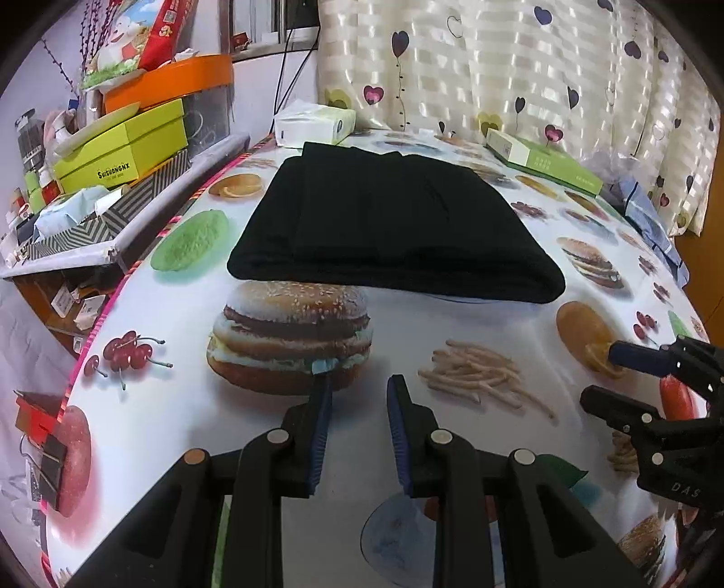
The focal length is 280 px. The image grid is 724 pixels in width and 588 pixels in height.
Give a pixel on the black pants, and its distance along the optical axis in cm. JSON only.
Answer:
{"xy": [389, 222], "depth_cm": 17.3}

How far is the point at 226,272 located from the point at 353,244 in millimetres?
94

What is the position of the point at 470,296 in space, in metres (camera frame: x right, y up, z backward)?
(0.074, 0.010, -0.171)

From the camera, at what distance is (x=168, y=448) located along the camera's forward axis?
0.331 feet

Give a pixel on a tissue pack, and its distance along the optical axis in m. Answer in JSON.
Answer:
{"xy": [314, 123], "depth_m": 0.339}

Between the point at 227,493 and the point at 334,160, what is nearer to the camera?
the point at 227,493

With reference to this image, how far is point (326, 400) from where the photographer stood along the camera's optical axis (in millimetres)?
101

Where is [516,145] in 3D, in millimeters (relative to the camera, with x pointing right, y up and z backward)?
(279, 289, -363)

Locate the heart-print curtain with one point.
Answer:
(521,64)

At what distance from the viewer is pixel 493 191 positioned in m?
0.239

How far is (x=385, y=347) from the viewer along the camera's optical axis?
0.481 ft

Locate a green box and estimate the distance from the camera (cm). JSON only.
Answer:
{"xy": [543, 163], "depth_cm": 37.0}

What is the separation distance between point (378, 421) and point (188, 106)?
1.943 ft

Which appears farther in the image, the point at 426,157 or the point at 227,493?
the point at 426,157

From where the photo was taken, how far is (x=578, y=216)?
0.964 feet

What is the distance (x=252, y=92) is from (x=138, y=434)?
0.692 m

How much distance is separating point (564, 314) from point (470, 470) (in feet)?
0.547

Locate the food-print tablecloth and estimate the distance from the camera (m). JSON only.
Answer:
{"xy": [453, 326], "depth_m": 0.157}

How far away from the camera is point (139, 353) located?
5.27 inches

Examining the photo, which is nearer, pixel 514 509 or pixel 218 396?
pixel 514 509

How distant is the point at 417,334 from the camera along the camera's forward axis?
0.153 meters

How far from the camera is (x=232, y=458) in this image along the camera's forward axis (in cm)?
7.1
